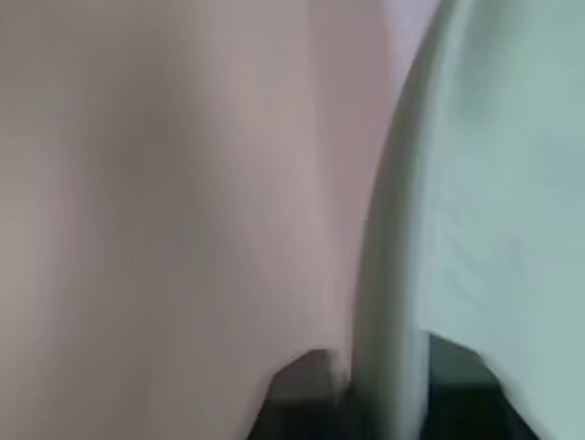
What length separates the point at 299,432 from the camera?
0.07 meters

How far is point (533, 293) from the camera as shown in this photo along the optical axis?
0.408 feet

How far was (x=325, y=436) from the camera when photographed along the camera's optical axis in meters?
0.07

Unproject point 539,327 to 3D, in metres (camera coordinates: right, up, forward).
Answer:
(0.038, -0.017, 0.123)

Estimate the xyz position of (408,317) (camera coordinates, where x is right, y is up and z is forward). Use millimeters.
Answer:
(11, -9, 76)

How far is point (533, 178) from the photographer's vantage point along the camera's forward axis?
5.12 inches

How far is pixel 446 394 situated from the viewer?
72 mm

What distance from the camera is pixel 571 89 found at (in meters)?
0.14

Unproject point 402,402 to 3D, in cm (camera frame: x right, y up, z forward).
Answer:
(1.0, -1.7, 7.2)

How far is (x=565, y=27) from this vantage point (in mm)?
137

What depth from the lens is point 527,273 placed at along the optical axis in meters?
0.12

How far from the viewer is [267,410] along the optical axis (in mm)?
75

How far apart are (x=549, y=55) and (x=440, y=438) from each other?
86 mm
